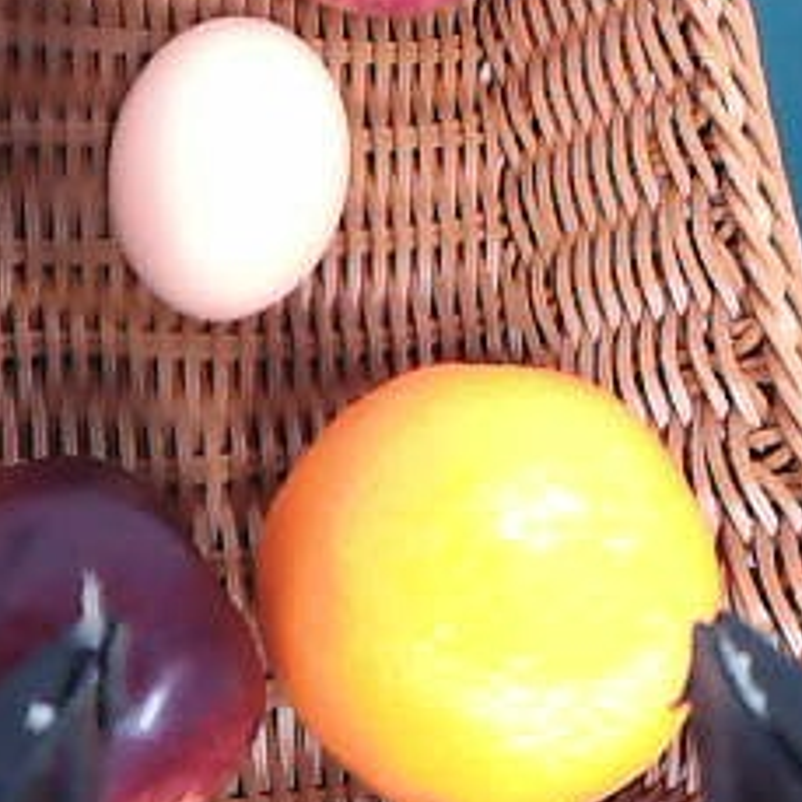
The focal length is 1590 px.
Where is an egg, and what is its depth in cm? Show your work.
Pixel: (225, 166)
Opposite edges: (229, 19), (229, 316)
Apparent size = 316 - 19 = 297 px
True size ≈ 5.6 cm
Distance = focal length * true size / apparent size = 1590 * 5.6 / 297 = 30.0 cm
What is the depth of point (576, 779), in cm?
25.0
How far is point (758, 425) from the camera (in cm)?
29.1
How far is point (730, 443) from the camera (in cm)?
29.4
